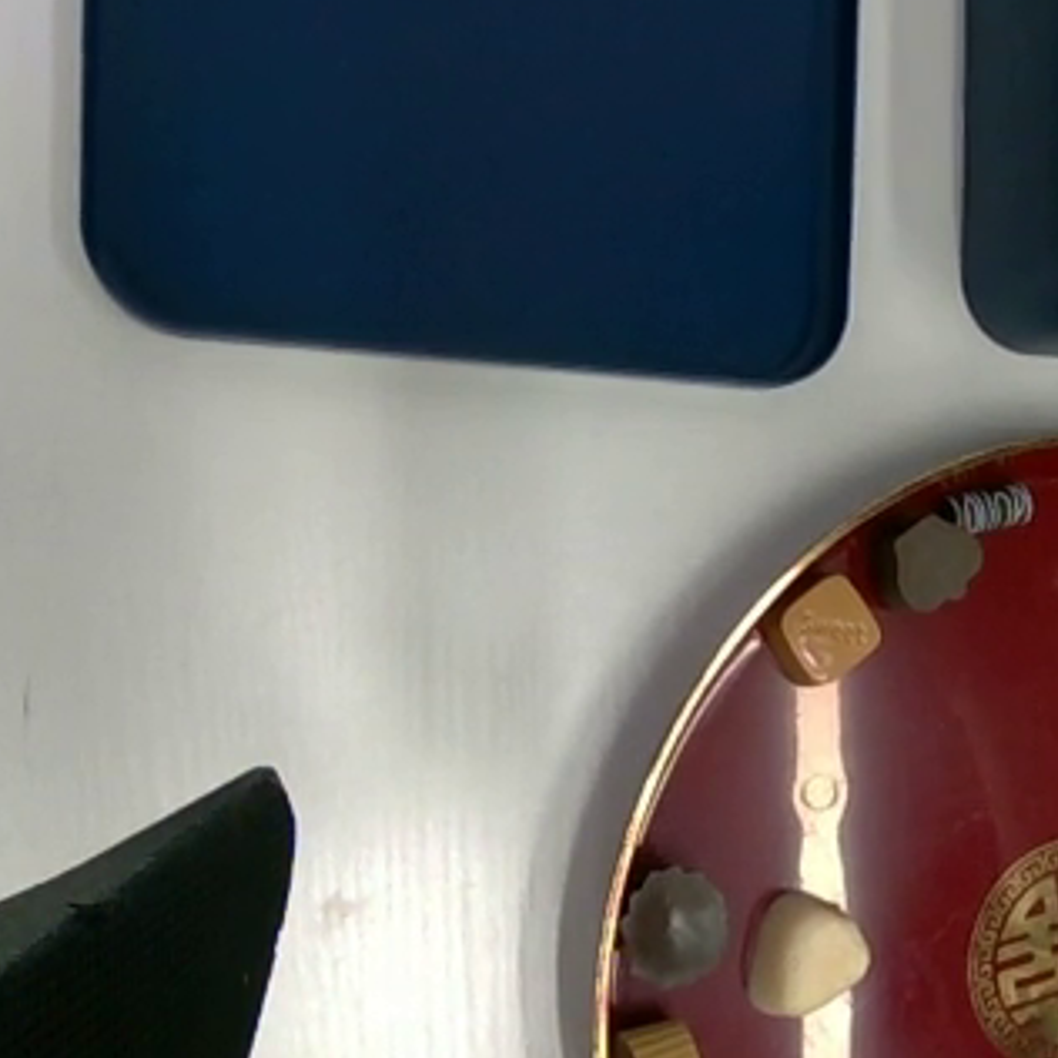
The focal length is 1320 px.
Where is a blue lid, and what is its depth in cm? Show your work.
Pixel: (483, 98)
Endpoints: (84, 95), (851, 113)
Apparent size = sqrt((851 - 84)**2 + (113 - 95)**2) = 767 px
Actual size ~ 19.1 cm
Distance = focal length * actual size / apparent size = 1320 * 19.1 / 767 = 32.9 cm
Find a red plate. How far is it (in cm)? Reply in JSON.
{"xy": [922, 791], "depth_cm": 36.9}
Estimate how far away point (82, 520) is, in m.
0.299
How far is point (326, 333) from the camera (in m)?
0.315
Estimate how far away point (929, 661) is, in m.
0.368
